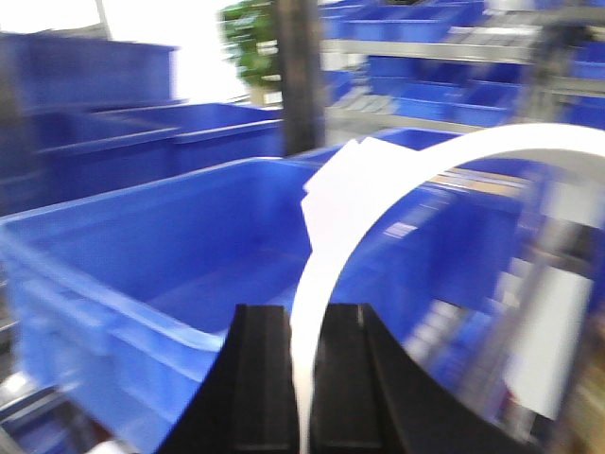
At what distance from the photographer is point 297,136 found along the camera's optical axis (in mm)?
945

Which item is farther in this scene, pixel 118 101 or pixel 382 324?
pixel 118 101

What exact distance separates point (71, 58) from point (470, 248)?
958 mm

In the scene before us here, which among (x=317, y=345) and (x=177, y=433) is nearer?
(x=177, y=433)

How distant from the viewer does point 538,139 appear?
0.351 ft

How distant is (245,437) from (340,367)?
0.082 ft

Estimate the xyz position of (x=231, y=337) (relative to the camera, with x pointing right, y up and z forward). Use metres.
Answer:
(-0.015, -0.027, 0.100)

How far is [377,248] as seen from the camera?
17.12 inches

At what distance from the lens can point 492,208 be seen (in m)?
0.578

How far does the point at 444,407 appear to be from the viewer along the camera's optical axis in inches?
2.96

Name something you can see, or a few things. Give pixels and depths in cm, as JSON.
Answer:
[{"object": "large blue bin", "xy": [104, 322], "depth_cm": 33.5}]

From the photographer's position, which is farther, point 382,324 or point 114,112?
point 114,112

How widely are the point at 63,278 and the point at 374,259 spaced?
0.258 meters

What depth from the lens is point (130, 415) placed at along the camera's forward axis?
38.0 centimetres

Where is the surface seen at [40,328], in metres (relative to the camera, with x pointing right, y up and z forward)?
(-0.237, -0.108, 0.426)

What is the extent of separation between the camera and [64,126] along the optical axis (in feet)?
3.330

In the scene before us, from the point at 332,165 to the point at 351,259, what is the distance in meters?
0.252

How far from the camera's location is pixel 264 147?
3.304 feet
